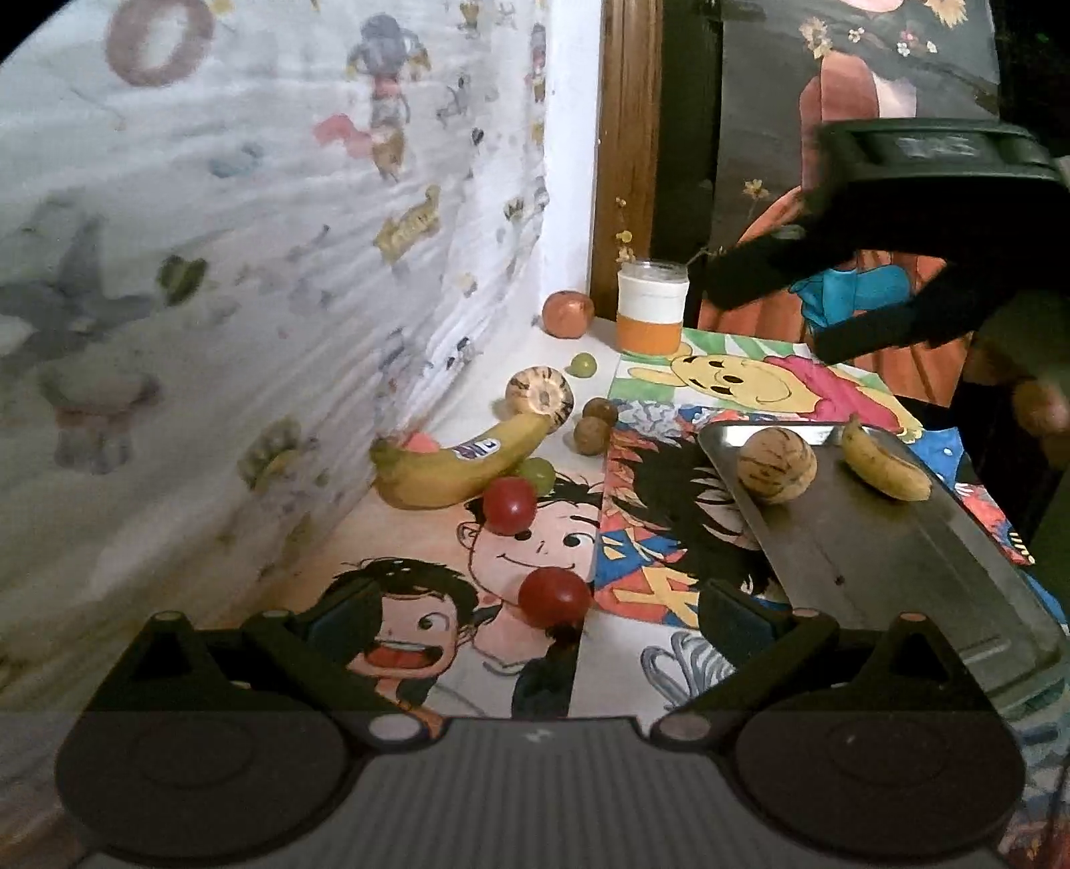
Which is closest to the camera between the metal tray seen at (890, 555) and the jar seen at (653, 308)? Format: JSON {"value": "metal tray"}
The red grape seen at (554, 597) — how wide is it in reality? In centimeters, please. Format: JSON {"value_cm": 3.2}
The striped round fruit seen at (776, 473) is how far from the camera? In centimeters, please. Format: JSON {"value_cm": 29.1}
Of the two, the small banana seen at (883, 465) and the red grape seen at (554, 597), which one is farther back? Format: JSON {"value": "small banana"}
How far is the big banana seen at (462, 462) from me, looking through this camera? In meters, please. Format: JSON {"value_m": 0.285}
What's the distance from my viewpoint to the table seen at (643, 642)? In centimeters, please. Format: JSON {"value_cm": 20.6}
